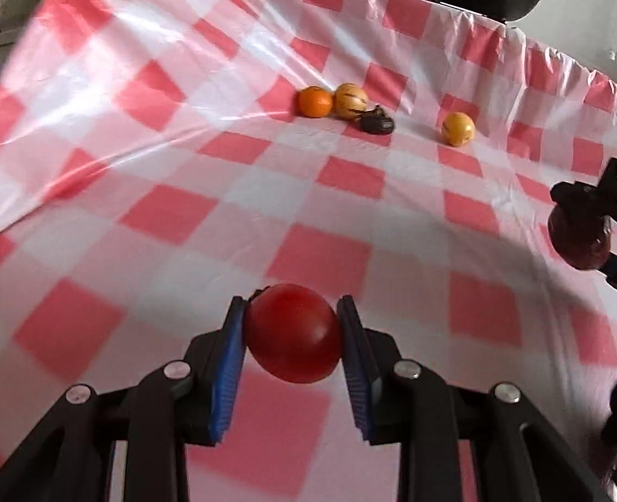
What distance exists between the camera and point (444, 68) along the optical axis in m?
0.371

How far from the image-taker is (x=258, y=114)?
35.0cm

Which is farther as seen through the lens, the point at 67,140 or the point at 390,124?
the point at 390,124

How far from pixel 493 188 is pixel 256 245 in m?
0.266

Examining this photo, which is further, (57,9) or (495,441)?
(57,9)

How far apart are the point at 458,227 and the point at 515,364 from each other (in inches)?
4.94

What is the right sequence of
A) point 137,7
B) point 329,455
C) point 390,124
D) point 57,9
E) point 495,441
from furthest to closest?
point 390,124, point 137,7, point 57,9, point 329,455, point 495,441

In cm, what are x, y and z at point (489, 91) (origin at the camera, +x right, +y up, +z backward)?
(24.6, 20.7, -36.7)

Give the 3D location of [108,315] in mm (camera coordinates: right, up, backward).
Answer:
(-106, -37, -155)

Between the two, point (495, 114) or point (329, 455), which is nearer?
point (329, 455)

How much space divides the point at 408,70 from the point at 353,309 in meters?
0.398

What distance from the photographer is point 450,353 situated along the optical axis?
17.0 centimetres

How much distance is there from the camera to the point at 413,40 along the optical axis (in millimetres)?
360

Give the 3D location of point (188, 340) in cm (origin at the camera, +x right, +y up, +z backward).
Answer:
(-5.9, -4.5, -15.6)

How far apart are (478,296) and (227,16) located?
0.377m

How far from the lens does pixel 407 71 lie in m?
0.391

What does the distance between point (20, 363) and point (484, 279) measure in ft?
0.960

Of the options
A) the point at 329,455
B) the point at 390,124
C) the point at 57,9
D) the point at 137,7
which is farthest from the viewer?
the point at 390,124

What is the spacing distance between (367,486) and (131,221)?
8.33 inches

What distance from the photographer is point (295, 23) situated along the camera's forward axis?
38.6cm

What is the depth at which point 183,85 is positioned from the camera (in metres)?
0.275

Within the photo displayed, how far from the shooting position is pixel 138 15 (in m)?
0.210

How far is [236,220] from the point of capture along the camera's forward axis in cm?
22.6
